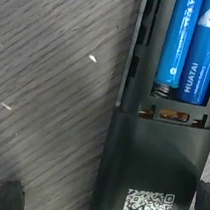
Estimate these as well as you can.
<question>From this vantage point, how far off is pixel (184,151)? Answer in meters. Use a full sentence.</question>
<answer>The camera sees pixel (184,151) at a depth of 0.140 m.</answer>
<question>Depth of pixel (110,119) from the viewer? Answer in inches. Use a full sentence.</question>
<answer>The depth of pixel (110,119) is 5.6 in.</answer>
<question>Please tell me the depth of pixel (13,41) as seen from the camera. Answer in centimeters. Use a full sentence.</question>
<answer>The camera is separated from pixel (13,41) by 13.4 cm.</answer>
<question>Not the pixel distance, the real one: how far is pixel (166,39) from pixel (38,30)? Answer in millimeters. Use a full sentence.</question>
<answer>The straight-line distance between pixel (166,39) and pixel (38,30) is 42 mm.</answer>
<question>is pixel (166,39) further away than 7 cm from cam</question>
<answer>Yes</answer>
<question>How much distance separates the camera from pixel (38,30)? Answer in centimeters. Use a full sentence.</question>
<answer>Pixel (38,30) lies at roughly 13.4 cm from the camera.</answer>
